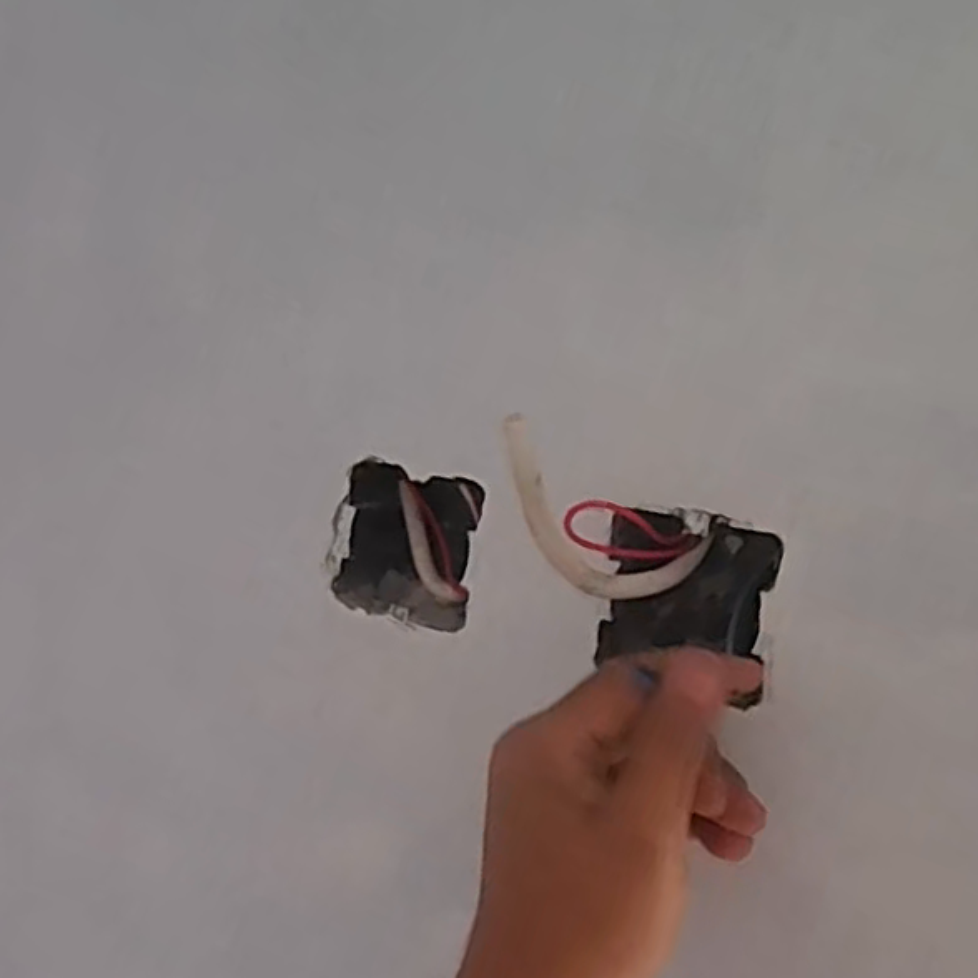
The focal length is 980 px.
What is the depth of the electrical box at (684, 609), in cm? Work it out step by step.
Edge pixels: (610, 543), (783, 544)
Real span ≈ 6.8 cm
Span in pixels = √((783 - 610)² + (544 - 543)²) = 173 px
Distance = focal length · real span / span in pixels = 980 · 6.8 / 173 = 38.5 cm
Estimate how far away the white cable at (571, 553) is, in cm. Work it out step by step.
Edge pixels: (501, 425), (705, 556)
Real span ≈ 8.5 cm
Span in pixels = √((705 - 501)² + (556 - 425)²) = 242 px
Distance = focal length · real span / span in pixels = 980 · 8.5 / 242 = 34.4 cm
